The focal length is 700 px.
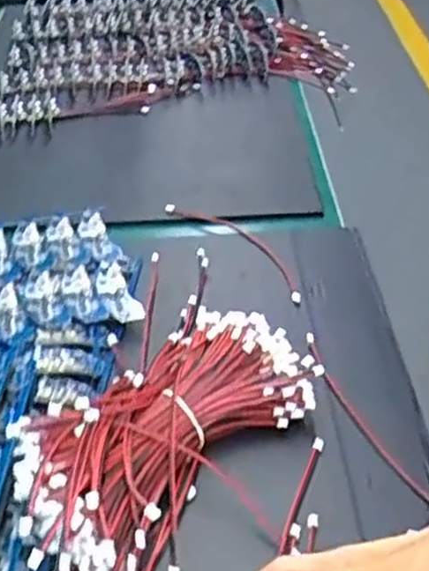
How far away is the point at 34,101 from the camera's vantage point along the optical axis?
755mm

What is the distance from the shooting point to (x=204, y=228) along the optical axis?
631 millimetres

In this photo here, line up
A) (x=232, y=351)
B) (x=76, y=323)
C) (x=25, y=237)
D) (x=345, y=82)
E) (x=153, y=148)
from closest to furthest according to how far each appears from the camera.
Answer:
1. (x=232, y=351)
2. (x=76, y=323)
3. (x=25, y=237)
4. (x=153, y=148)
5. (x=345, y=82)

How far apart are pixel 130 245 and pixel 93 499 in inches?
11.57

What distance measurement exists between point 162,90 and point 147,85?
0.065ft

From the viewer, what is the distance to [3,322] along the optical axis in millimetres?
511

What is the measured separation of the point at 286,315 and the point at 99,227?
173mm

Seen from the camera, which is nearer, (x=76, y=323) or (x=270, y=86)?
(x=76, y=323)

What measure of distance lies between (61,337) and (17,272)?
0.244 ft

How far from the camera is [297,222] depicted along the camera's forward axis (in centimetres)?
62.3

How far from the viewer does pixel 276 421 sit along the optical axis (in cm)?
45.8

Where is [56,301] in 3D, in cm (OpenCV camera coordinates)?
(-11.5, 1.1, 52.1)

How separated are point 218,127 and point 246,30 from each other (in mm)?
178

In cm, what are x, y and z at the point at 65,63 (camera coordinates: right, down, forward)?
(-17.6, -26.4, 82.4)

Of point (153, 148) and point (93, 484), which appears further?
point (153, 148)

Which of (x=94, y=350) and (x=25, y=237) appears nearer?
(x=94, y=350)

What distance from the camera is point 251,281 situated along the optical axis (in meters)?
0.575

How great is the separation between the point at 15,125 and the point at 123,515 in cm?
47.6

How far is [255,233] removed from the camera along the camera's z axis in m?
0.611

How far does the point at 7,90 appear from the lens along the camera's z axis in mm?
779

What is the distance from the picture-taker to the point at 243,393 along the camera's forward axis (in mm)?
451

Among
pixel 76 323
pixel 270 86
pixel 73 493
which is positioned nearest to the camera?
pixel 73 493

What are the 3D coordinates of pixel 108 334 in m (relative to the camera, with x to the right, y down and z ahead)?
(-0.078, 0.035, 0.521)
